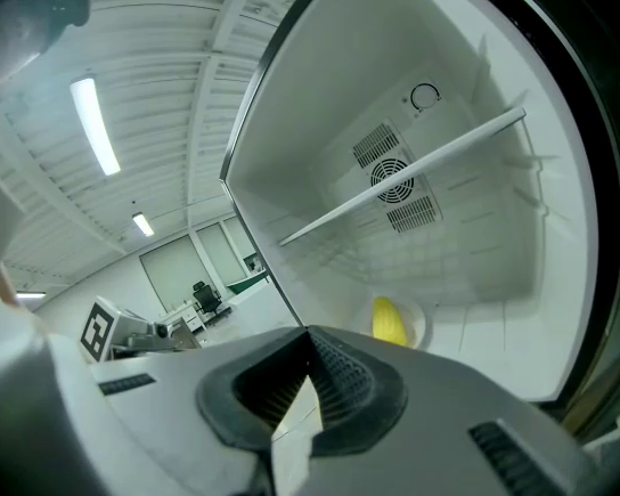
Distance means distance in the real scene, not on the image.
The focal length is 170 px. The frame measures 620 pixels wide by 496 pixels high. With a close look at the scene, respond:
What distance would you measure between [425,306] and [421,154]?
28.3 cm

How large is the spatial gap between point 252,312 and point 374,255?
95.74 inches

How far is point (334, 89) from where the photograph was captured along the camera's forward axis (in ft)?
0.603

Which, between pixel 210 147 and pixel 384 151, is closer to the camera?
pixel 384 151

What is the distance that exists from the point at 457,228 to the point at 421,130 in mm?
174

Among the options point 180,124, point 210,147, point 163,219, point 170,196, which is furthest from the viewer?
point 163,219

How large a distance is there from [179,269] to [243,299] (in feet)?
9.510

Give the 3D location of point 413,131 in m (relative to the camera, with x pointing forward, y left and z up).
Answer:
(0.224, -0.168, 0.190)

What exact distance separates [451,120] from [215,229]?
548.5 centimetres

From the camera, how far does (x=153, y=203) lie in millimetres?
2505

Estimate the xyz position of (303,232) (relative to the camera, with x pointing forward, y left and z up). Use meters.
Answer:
(0.258, 0.009, 0.024)

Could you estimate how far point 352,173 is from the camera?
33.9cm

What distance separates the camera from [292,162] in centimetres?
34.2

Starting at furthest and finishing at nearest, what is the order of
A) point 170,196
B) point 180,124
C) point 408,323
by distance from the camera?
point 170,196 > point 180,124 > point 408,323

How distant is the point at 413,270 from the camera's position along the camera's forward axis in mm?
334

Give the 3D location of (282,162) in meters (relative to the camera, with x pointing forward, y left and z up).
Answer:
(0.320, 0.056, 0.171)

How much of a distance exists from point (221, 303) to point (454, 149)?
501.3 centimetres

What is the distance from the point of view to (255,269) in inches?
199.84

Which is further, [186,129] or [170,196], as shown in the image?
[170,196]

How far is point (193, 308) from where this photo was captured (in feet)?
11.858

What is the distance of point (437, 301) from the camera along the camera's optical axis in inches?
11.33

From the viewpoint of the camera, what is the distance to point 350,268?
0.421 metres

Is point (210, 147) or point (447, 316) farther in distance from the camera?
point (210, 147)
